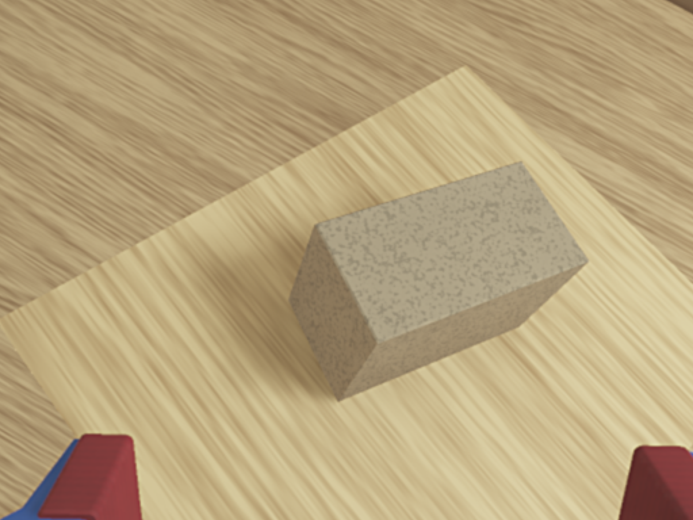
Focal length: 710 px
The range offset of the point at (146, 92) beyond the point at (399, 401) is 6 centimetres.
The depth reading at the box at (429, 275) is 29 centimetres.
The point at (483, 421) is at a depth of 35 centimetres.
